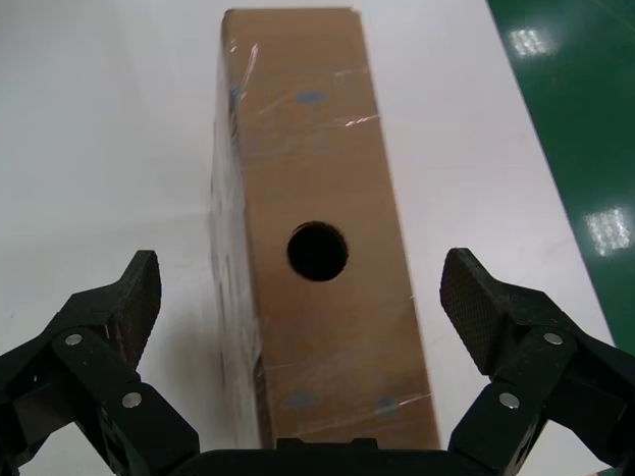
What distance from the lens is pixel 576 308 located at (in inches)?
16.43

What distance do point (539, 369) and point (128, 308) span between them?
0.097 m

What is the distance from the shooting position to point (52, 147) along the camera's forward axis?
0.359m

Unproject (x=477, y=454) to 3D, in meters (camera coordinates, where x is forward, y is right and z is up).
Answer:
(0.071, 0.025, -0.034)

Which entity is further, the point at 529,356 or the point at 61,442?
the point at 61,442

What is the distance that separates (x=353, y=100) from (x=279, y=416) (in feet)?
0.335

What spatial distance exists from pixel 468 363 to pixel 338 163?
29.9 cm

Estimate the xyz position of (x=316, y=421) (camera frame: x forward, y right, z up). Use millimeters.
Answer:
(123, -1, -51)

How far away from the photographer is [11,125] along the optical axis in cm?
35.6

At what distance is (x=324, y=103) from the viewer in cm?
14.8

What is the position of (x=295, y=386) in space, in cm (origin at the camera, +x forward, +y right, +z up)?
(12.4, -0.7, -4.2)

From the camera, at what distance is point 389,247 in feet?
0.462

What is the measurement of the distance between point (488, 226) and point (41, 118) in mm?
408

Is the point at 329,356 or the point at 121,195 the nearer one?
the point at 329,356

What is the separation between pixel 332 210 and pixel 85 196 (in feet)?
0.967

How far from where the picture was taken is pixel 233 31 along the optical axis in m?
0.148

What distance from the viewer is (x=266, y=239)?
0.134 m

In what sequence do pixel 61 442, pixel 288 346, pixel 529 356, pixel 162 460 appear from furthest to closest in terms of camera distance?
pixel 61 442 > pixel 288 346 > pixel 529 356 > pixel 162 460

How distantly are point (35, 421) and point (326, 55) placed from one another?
0.136 m

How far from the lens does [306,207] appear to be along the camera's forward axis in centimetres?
13.9

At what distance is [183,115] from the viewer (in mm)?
388

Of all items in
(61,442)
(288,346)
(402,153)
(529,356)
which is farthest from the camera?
(402,153)

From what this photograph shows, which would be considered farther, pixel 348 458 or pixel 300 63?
pixel 300 63
